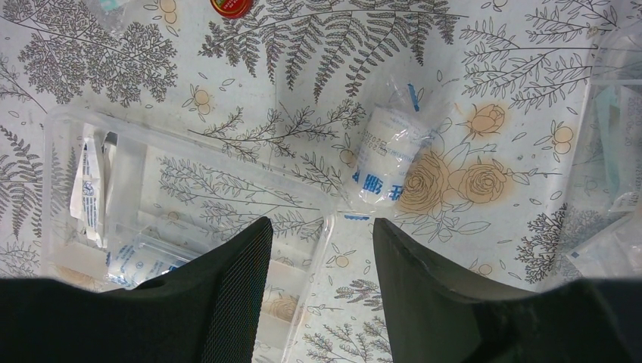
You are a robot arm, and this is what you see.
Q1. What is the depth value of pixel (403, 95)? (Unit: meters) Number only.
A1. 0.199

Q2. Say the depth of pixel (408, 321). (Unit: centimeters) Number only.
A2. 9.1

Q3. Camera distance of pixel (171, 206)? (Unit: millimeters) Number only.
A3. 247

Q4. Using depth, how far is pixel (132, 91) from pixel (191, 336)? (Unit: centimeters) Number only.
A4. 21.7

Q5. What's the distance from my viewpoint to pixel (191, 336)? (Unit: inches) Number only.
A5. 2.5

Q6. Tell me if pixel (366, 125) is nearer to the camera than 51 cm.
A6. yes

